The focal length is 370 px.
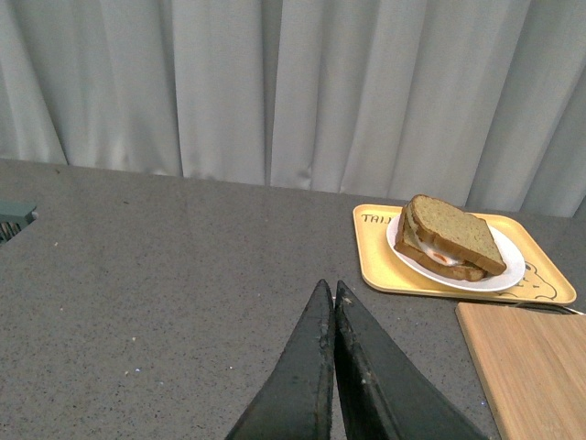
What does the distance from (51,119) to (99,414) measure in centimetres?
63.7

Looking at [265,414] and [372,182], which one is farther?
[372,182]

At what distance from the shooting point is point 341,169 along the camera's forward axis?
0.720m

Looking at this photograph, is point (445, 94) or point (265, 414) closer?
point (265, 414)

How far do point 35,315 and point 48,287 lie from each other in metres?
0.050

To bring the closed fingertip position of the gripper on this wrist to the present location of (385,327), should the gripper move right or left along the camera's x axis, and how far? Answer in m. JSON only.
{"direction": "right", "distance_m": 0.105}

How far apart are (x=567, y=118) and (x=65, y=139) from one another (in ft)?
3.199

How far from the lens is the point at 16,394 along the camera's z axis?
1.152 feet

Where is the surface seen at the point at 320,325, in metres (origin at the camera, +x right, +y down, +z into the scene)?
(0.006, 0.021, 0.078)

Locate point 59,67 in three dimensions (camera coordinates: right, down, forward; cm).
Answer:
(-43.6, -29.5, 67.6)

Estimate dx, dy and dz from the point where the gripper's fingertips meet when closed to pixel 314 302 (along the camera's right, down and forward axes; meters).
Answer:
(-0.005, 0.000, -0.015)

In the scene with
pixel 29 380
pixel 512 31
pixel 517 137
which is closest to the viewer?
pixel 29 380

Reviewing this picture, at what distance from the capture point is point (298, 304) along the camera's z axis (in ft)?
1.571

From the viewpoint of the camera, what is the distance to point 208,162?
2.447 ft

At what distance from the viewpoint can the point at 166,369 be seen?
0.384m

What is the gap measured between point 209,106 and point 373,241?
38.5 centimetres

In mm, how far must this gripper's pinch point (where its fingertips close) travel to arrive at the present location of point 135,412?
331

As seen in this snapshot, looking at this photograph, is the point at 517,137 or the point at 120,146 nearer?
the point at 517,137

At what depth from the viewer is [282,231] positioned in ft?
2.039

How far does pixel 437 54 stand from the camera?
23.18 inches

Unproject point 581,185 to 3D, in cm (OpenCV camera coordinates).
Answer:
(55.4, -7.6, 69.3)

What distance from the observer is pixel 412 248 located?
1.713 feet

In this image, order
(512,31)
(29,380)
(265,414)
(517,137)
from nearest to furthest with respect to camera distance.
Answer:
(265,414), (29,380), (512,31), (517,137)

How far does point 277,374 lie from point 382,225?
2.006 feet

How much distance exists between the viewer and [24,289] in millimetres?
471

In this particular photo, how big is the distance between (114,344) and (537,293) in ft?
1.868

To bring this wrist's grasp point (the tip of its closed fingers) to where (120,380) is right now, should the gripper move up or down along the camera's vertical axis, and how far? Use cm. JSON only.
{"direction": "down", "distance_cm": 14.0}
